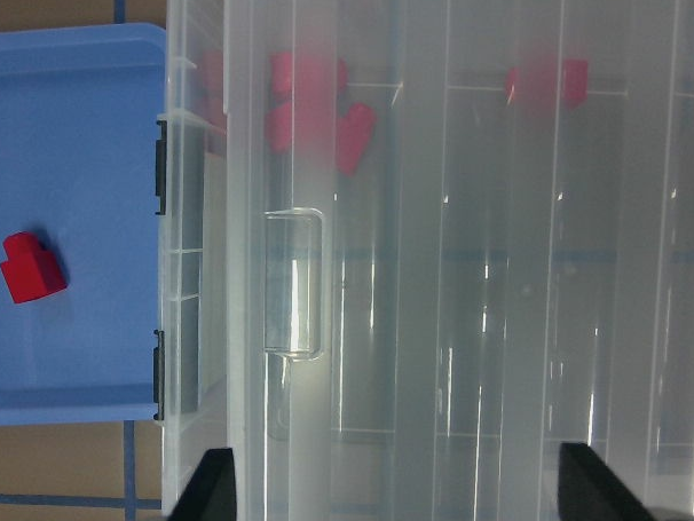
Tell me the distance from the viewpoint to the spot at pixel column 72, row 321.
0.491 m

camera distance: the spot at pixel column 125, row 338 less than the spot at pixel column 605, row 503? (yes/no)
No

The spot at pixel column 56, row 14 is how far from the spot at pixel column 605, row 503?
0.548 m

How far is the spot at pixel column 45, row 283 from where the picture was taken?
0.461 m

